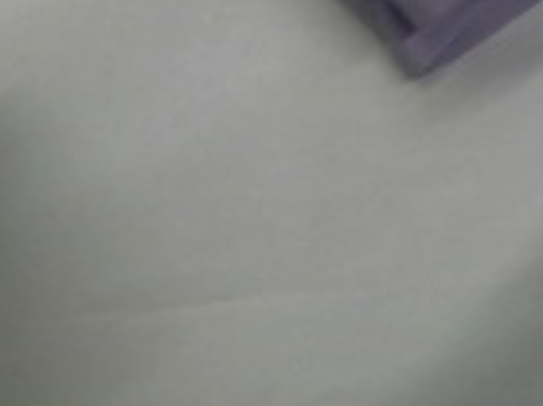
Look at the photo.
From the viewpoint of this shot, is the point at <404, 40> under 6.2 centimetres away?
no
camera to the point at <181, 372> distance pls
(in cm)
~9.2 centimetres
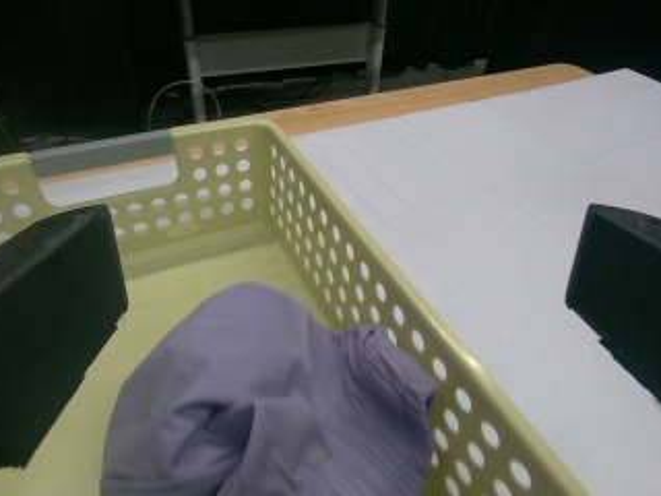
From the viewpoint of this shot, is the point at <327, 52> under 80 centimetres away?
no
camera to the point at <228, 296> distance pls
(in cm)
~18.2 centimetres
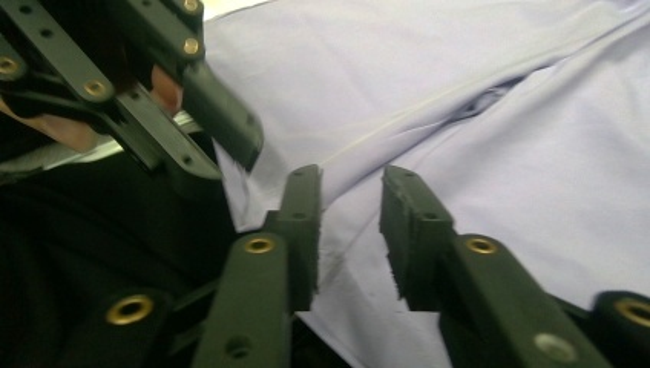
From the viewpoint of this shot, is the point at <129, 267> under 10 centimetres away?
no
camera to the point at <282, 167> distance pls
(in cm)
~17.0 centimetres
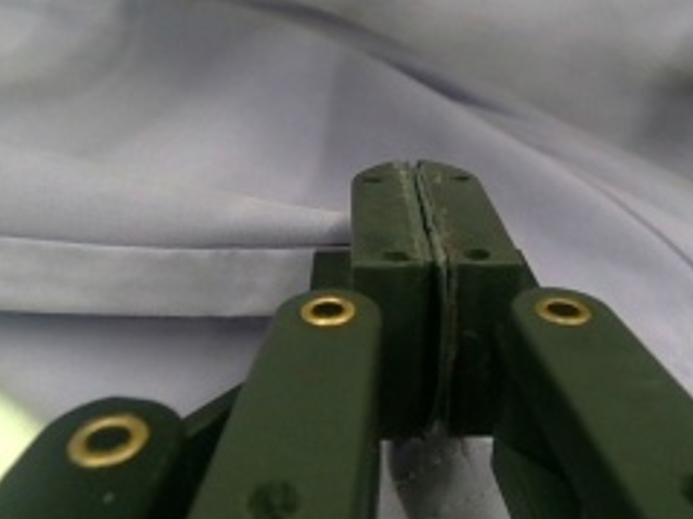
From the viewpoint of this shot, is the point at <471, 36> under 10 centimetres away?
no
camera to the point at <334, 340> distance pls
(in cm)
~7.3 centimetres
